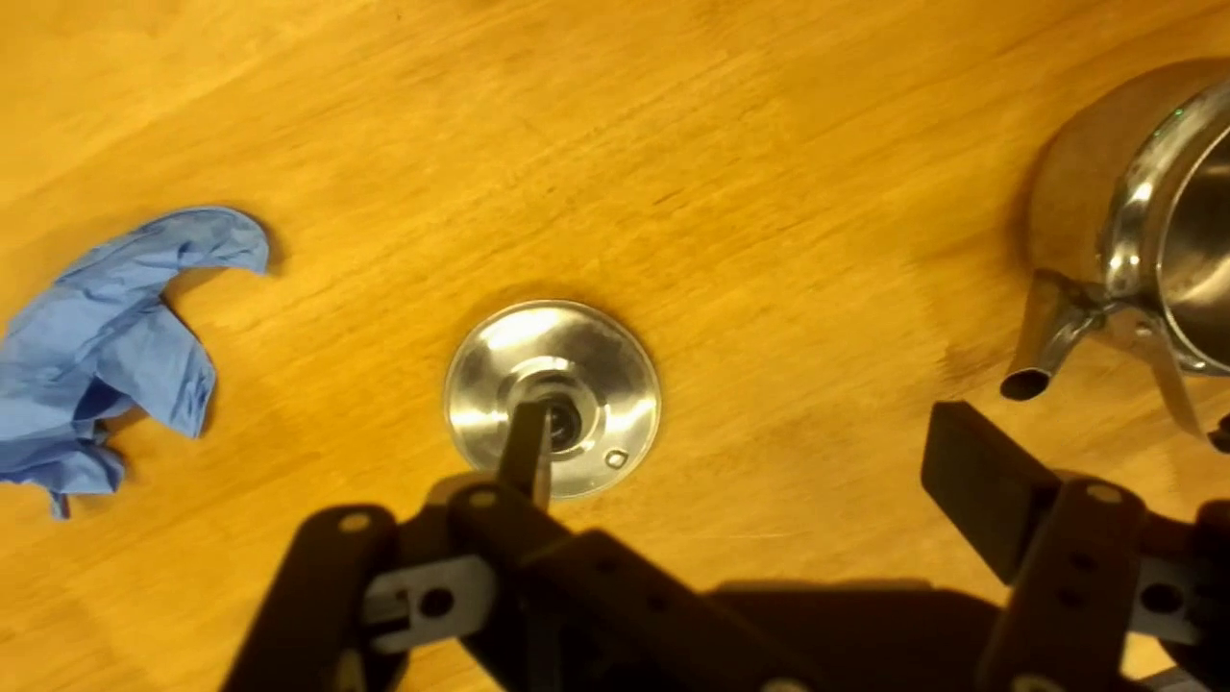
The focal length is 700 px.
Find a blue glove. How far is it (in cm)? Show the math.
Location: (100, 354)
Edge pixels: (72, 267), (183, 433)
Apparent size = sqrt((183 - 72)**2 + (433 - 267)**2) = 200 px
Actual size ~ 8.2 cm
Distance = focal length * actual size / apparent size = 700 * 8.2 / 200 = 28.7 cm
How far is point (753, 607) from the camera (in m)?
0.095
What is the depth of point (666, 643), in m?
0.076
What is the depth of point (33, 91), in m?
0.275
